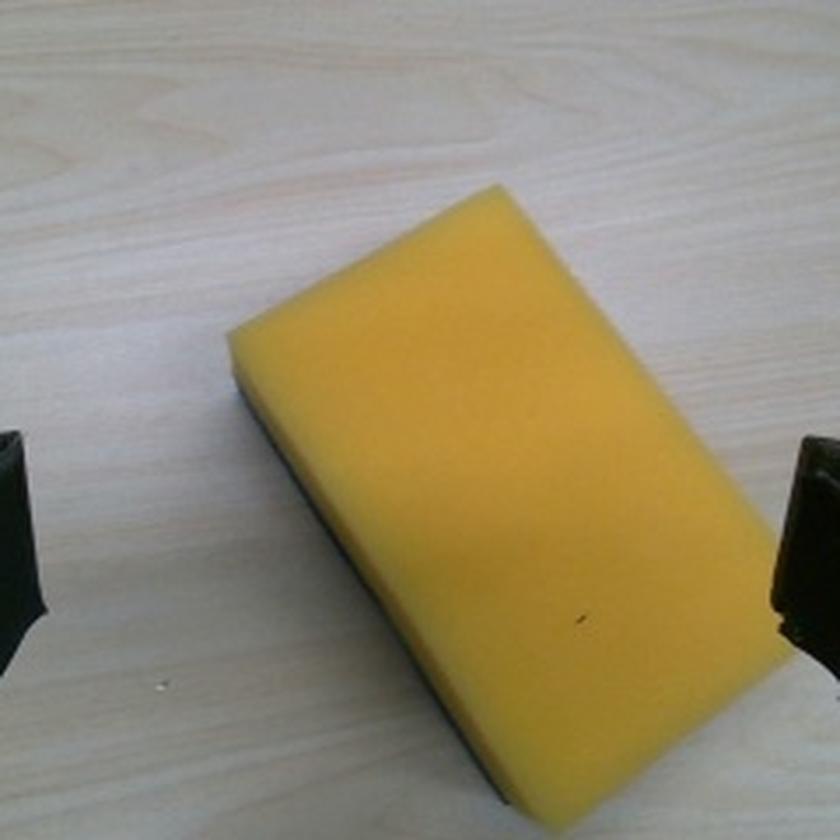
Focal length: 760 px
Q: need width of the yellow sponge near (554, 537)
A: 7.2 cm.
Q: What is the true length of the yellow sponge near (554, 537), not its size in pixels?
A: 11.2 cm.
